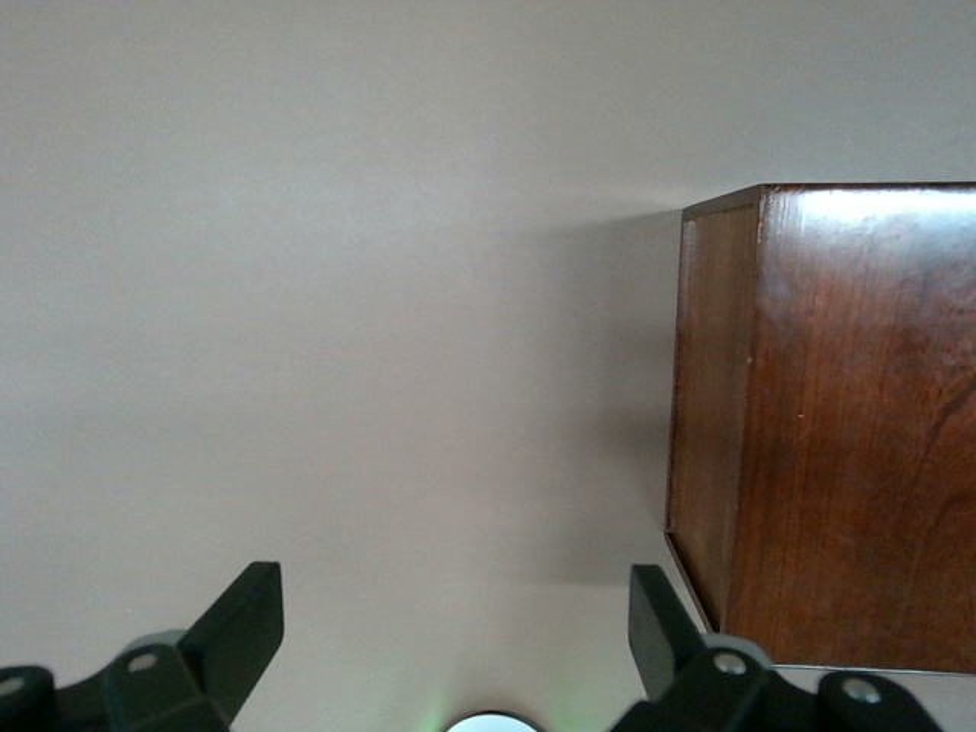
I need to point straight at the box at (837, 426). How much left/right, how much up/down? 9.5 inches right, then 0.2 inches up.
Forward gap along the approach axis between gripper tips and the box? Approximately 9.2 inches.
